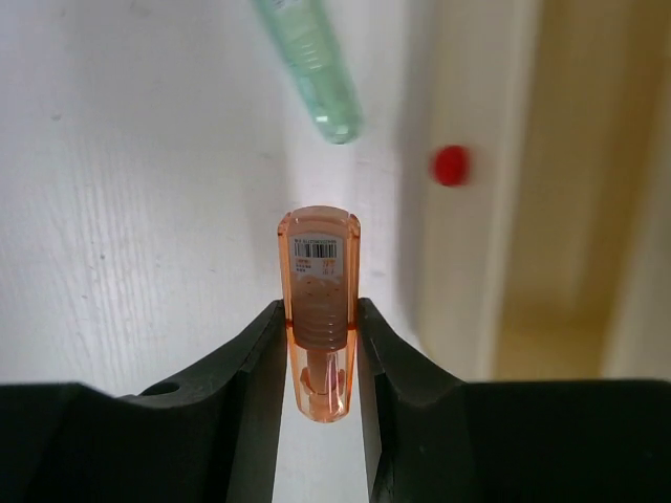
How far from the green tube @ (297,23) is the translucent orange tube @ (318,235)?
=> 12.5 cm.
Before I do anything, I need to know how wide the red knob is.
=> 1.7 cm.
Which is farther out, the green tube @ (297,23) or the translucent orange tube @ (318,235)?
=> The green tube.
